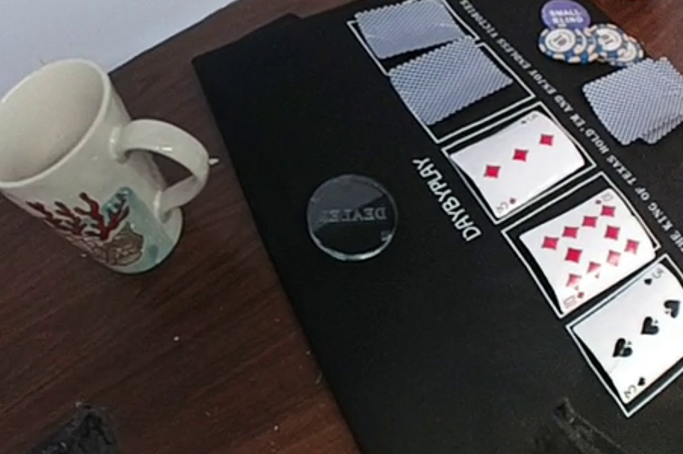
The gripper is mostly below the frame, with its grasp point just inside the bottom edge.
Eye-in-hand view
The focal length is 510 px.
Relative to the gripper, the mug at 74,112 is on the left.
